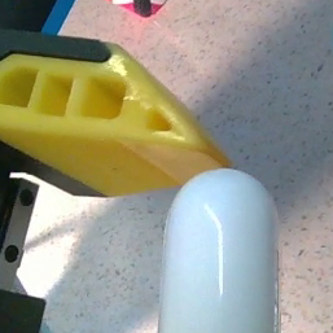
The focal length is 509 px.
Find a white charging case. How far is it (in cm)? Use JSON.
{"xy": [217, 263], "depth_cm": 8.7}
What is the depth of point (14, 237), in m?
0.16
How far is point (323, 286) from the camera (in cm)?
29.2
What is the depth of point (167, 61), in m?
0.46
